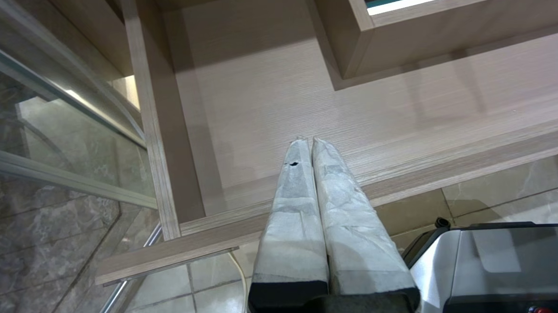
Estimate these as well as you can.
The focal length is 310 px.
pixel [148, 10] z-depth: 0.390 m.
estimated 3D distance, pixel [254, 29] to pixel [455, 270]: 0.445 m.
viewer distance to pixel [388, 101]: 0.438 m.
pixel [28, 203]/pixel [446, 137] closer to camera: Pixel [446, 137].
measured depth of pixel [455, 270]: 0.419 m.
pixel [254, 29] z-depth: 0.457 m.
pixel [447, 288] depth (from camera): 0.418 m.
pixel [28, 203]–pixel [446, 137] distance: 0.755 m.
